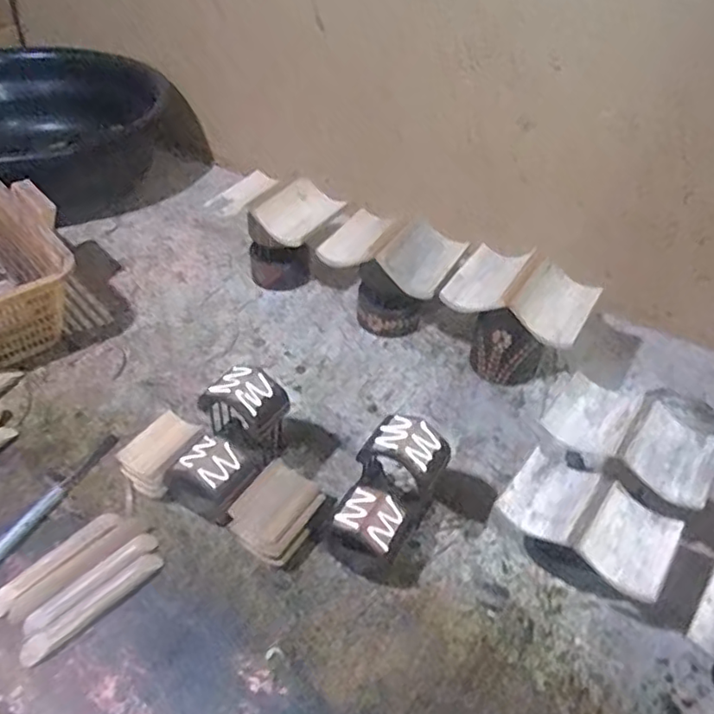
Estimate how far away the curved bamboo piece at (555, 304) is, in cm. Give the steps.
Endpoints: (567, 274), (534, 336)
Actual span ≈ 7.7 cm
Apparent span = √((567 - 534)² + (336 - 274)²) = 70 px
Focal length ≈ 630 px
Distance from the camera = focal length × actual span / apparent span = 630 × 7.7 / 70 = 69.3 cm
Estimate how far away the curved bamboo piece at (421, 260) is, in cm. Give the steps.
Endpoints: (438, 231), (398, 287)
Actual span ≈ 8.0 cm
Apparent span = √((438 - 398)² + (287 - 231)²) = 69 px
Distance from the camera = focal length × actual span / apparent span = 630 × 8.0 / 69 = 73.0 cm
